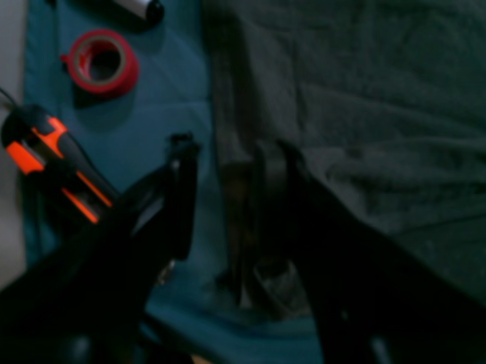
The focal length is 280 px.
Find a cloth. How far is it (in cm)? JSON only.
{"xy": [399, 85], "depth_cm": 20.1}
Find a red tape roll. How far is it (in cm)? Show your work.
Position in the image: (99, 43)
Opposite edges: (86, 33), (118, 96)
Size in the image = √((118 - 86)² + (96 - 33)²) = 71 px
Actual size ≈ 4.9 cm
Distance from the camera = focal length × actual size / size in the image = 280 × 4.9 / 71 = 19.3 cm
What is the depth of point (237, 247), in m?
0.199
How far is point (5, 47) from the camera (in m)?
0.221
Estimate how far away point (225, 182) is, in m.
0.203
